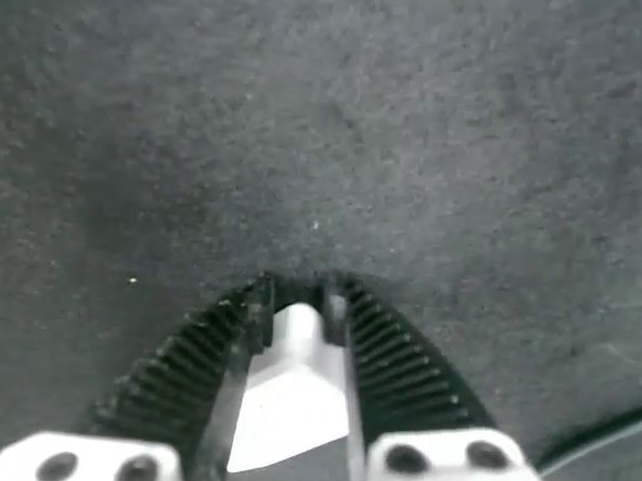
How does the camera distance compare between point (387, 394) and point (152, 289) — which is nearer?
point (387, 394)

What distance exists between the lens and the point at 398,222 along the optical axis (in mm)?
110

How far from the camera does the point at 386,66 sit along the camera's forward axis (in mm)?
91

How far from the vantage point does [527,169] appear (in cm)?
10.2

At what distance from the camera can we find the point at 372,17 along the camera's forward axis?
86 mm

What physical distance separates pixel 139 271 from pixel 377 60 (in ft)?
0.25

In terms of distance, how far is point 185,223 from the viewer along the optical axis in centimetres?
11.2

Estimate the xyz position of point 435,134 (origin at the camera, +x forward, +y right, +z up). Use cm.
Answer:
(9.8, 2.3, 2.1)

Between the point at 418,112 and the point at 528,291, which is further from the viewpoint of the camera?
the point at 528,291

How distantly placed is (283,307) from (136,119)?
56mm

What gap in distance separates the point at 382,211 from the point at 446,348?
0.04m

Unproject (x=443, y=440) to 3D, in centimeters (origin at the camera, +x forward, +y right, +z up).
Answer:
(7.9, 1.9, -3.1)

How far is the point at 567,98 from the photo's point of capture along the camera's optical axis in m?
0.09

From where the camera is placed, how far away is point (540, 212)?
10.7 centimetres

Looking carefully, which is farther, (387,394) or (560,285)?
(560,285)

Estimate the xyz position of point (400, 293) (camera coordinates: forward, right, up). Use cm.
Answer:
(12.1, 1.9, -1.3)

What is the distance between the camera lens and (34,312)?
129 millimetres

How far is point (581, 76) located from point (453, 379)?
0.06 m

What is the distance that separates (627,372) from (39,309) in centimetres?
15.5

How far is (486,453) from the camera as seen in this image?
0.08 meters
